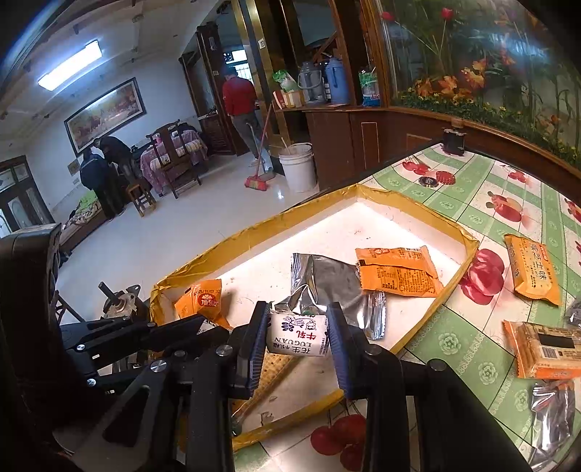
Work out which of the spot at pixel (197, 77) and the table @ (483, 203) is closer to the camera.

The table @ (483, 203).

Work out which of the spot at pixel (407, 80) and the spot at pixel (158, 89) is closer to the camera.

The spot at pixel (407, 80).

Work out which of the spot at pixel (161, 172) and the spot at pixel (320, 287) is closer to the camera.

The spot at pixel (320, 287).

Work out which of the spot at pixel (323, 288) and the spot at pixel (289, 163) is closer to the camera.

The spot at pixel (323, 288).

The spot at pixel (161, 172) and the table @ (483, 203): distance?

3.20 meters.

